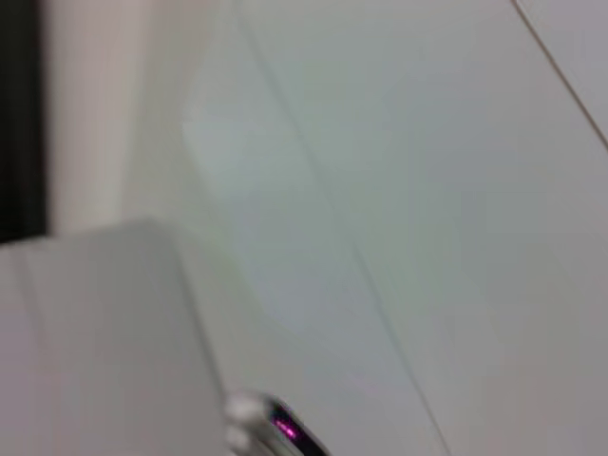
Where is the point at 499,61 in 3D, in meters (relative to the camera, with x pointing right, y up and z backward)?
(0.152, 0.136, -0.467)

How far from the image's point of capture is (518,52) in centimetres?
45.0

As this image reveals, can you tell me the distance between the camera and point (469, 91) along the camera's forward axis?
0.501 m

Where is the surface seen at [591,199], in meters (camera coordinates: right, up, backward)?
(0.211, 0.023, -0.436)

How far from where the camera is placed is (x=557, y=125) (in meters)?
0.442

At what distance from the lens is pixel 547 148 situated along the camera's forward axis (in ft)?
1.491

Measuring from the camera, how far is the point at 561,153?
17.54 inches

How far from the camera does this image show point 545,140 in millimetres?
453

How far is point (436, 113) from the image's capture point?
54.2cm

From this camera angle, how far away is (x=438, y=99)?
1.751 ft

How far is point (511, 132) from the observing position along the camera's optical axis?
1.568 feet
